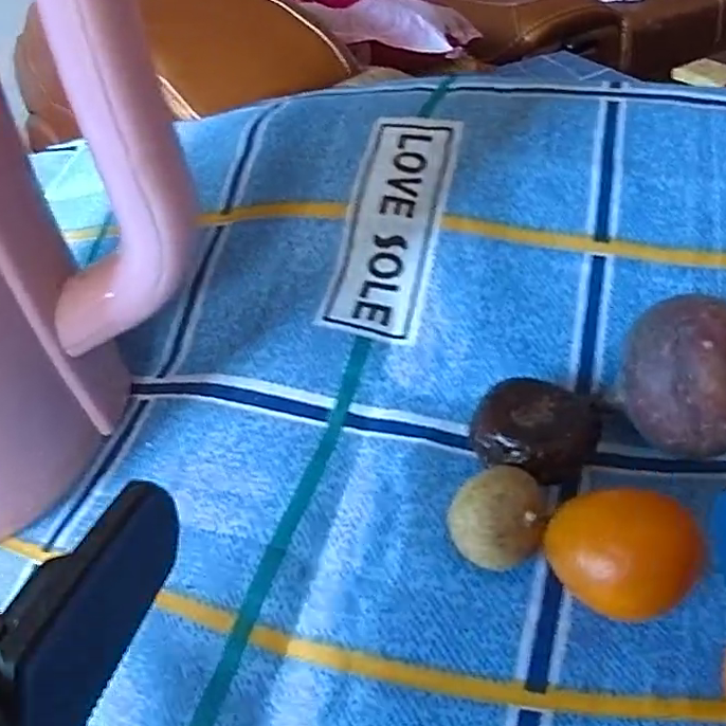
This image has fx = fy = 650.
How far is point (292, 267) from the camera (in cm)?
24.7
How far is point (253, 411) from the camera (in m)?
0.212
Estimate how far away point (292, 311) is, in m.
0.236
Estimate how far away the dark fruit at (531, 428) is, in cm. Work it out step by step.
Actual span ≈ 3.6 cm
Endpoints: (477, 409), (593, 450)
Apparent span = √((593 − 477)² + (450 − 409)²) = 123 px
Depth = focal length × actual span ÷ apparent span = 650 × 3.6 ÷ 123 = 19.0 cm
